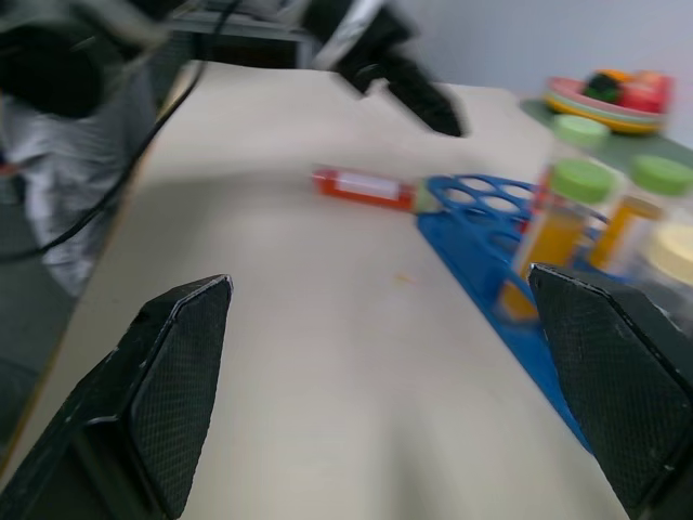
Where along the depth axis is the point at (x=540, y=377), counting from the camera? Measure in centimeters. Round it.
26 cm.
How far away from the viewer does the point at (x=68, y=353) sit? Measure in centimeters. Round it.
24 cm.
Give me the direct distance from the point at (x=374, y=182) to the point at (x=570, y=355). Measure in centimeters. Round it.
32 cm.
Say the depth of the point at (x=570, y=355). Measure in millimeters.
83 mm.
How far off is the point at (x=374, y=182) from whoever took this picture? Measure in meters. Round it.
0.39 m.
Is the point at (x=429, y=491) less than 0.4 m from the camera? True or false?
True.
